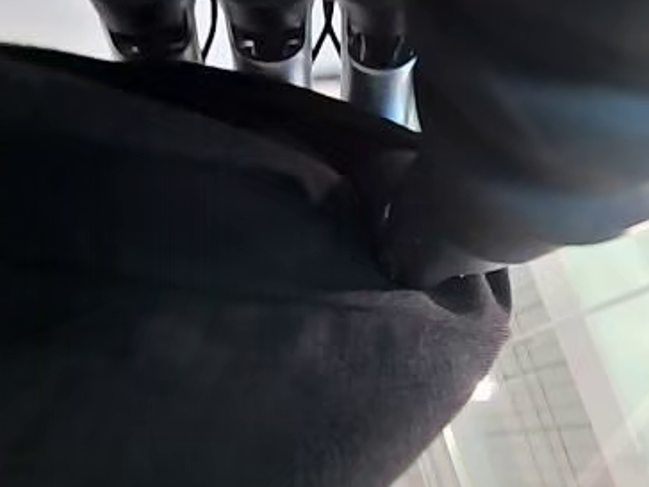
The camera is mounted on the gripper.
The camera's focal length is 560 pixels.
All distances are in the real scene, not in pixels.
Prompt: The spot at pixel x=621, y=9 and the spot at pixel x=582, y=170: distance?
Response: 23 mm

Prompt: Compute the depth of the spot at pixel x=47, y=154 in camera coordinates.
Response: 81 mm

Prompt: Camera distance of the spot at pixel x=407, y=223?
Response: 102 mm

Prompt: Tell me the distance between the spot at pixel x=517, y=4 and the spot at pixel x=587, y=127.
Response: 19 mm

Prompt: i need the depth for the spot at pixel x=517, y=4
Response: 66 mm

Prompt: the depth at the spot at pixel x=587, y=127?
Response: 73 mm

